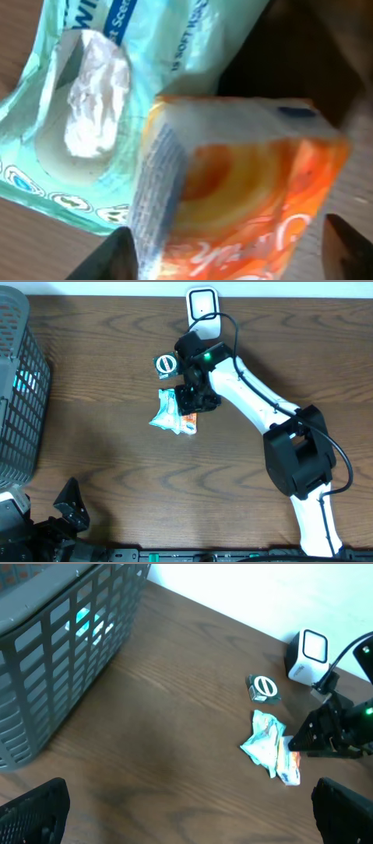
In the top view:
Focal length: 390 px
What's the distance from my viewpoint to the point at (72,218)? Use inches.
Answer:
5.6 in
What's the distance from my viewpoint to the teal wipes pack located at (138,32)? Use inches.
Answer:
3.5 in
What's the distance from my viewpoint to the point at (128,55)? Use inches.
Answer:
3.5 in
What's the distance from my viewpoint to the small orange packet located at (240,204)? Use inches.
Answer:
3.6 in
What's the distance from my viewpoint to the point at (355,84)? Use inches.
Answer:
4.4 in
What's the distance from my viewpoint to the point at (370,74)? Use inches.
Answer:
4.3 in
